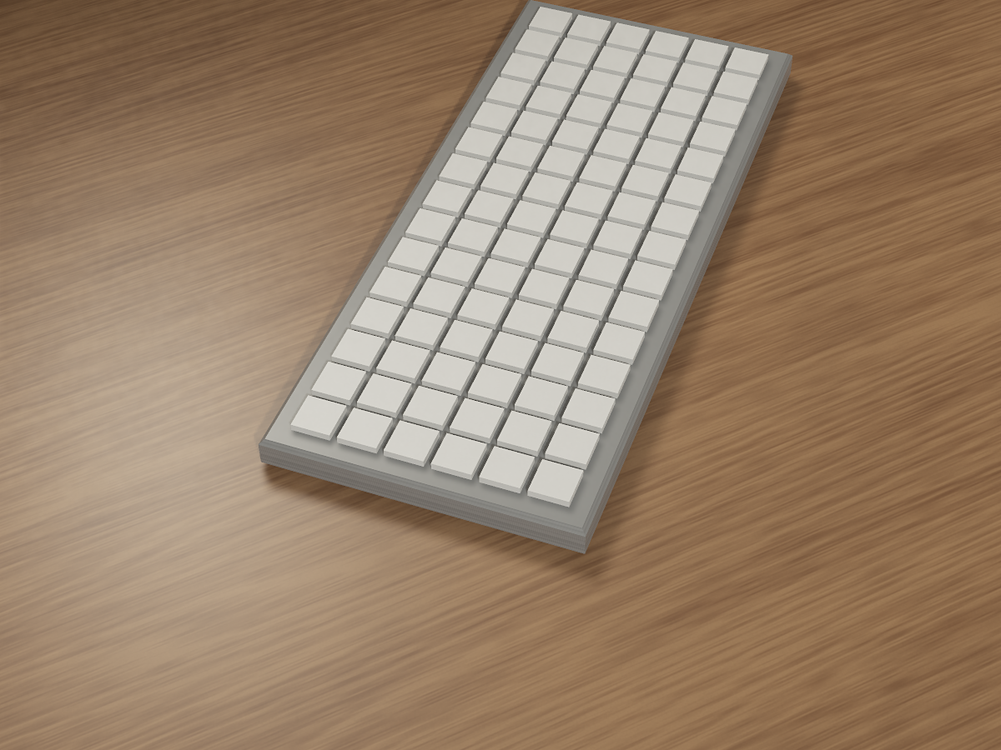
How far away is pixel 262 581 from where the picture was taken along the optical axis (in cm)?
67.8

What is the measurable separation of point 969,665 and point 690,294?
19.4 centimetres

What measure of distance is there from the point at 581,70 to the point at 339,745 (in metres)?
0.357

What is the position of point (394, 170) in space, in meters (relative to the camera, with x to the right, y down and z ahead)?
(-0.047, -0.091, 0.834)

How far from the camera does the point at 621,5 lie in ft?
3.007

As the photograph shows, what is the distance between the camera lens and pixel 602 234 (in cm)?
77.8

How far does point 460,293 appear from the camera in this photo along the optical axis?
755 millimetres

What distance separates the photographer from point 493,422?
2.320ft

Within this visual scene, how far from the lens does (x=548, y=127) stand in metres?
0.826

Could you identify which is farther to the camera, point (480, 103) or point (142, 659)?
point (480, 103)

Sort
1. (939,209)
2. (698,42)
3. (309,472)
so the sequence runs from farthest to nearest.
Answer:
(698,42)
(939,209)
(309,472)

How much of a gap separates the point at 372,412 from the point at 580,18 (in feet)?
0.864

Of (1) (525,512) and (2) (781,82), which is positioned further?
(2) (781,82)

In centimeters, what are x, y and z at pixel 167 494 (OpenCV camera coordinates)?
(-12.5, 4.5, 70.7)

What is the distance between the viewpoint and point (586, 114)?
83.2cm

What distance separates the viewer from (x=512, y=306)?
0.754m

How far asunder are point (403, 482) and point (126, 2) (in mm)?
352
